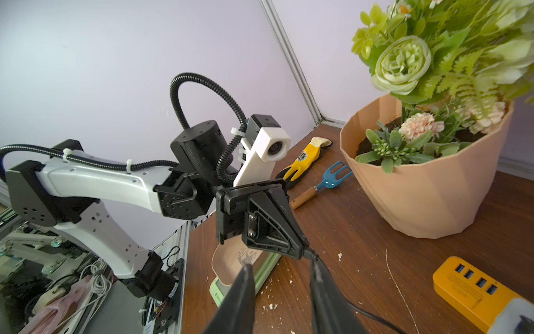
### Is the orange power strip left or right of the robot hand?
right

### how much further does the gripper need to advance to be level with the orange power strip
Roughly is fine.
8 cm

